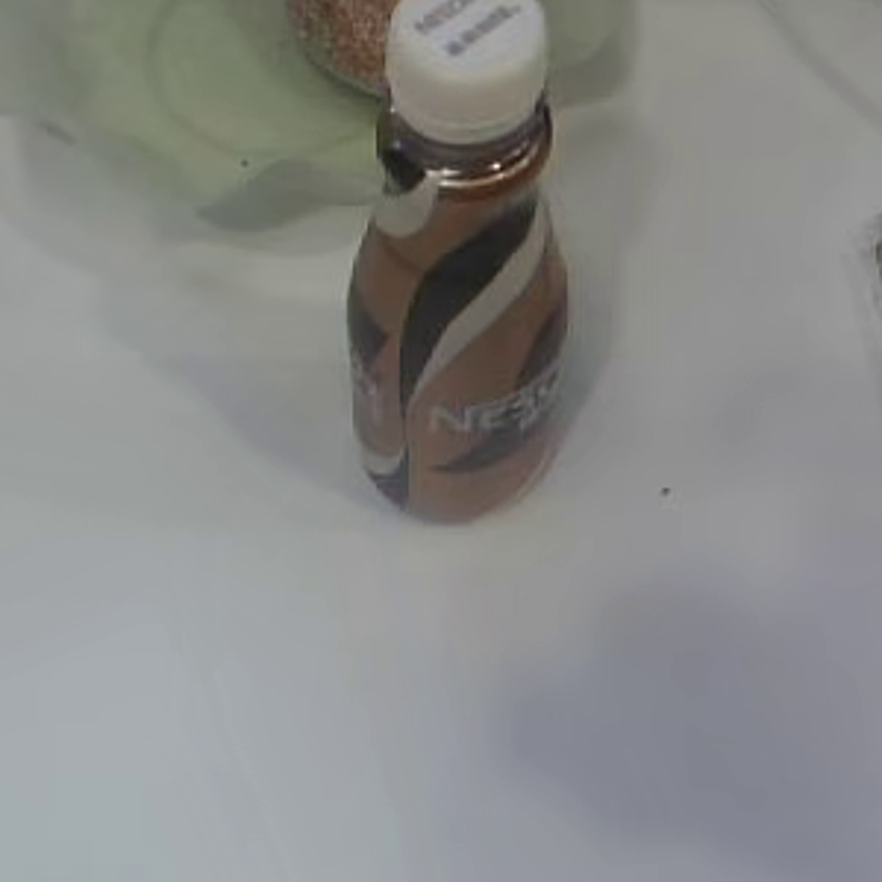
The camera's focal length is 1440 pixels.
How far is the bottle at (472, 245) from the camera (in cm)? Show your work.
Real size ≈ 4.4 cm
Edge pixels: (363, 245), (554, 245)
Size in the image = 554 - 363 = 191 px
Depth = focal length · real size / size in the image = 1440 · 4.4 / 191 = 33.2 cm
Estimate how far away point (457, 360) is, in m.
0.348
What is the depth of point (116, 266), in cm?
46.9
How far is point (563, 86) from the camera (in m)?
0.486
